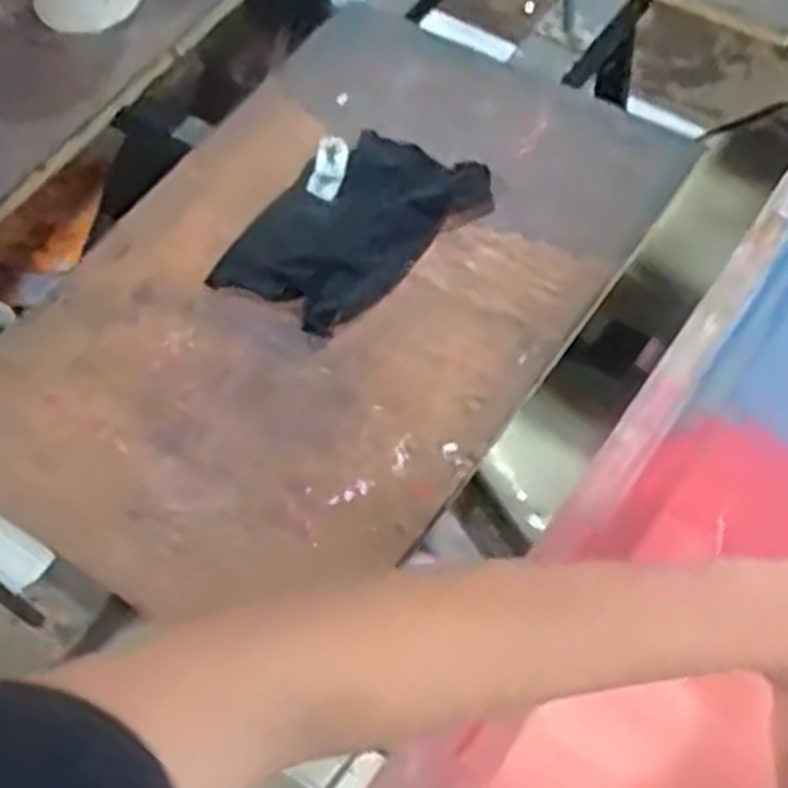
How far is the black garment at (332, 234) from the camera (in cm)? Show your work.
Opposite edges: (206, 285), (489, 172)
True span: about 25.5 cm
Apparent span = sqrt((489 - 206)^2 + (285 - 172)^2) = 305 px
Focal length: about 990 px
Distance = focal length * true span / apparent span = 990 * 25.5 / 305 = 82.8 cm
